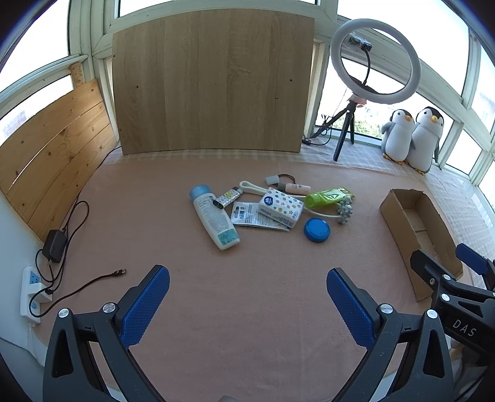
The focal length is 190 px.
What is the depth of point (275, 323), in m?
0.237
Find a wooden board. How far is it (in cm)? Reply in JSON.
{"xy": [208, 79], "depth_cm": 38.8}
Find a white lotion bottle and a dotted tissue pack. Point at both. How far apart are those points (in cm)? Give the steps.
White lotion bottle: pixel (215, 219), depth ≈ 32.1 cm
Dotted tissue pack: pixel (275, 204), depth ≈ 33.7 cm
Difference across the image ≈ 10.7 cm
Depth difference = 33.7 - 32.1 = 1.6 cm
Straight-line distance = √(difference across the image² + depth difference²) = √(10.7² + 1.6²) = 10.8 cm
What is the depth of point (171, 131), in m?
0.472
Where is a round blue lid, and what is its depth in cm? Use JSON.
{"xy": [317, 229], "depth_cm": 33.1}
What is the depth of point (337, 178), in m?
0.457
